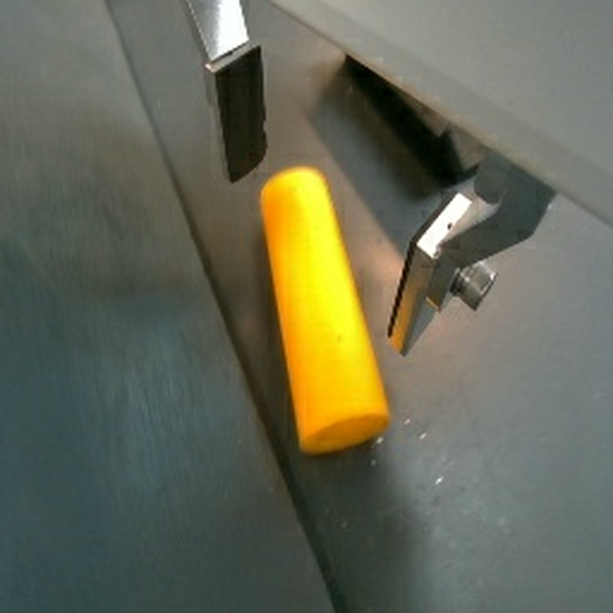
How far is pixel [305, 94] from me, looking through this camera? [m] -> I'd say 0.252 meters.
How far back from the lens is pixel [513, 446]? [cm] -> Somewhere near 14.7 centimeters.
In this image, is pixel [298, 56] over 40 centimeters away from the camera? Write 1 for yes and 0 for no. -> 0
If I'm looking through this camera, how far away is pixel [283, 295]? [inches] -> About 6.2 inches.
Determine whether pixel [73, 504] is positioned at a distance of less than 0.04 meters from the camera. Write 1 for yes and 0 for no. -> 0
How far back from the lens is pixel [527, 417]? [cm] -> Roughly 15.2 centimeters.
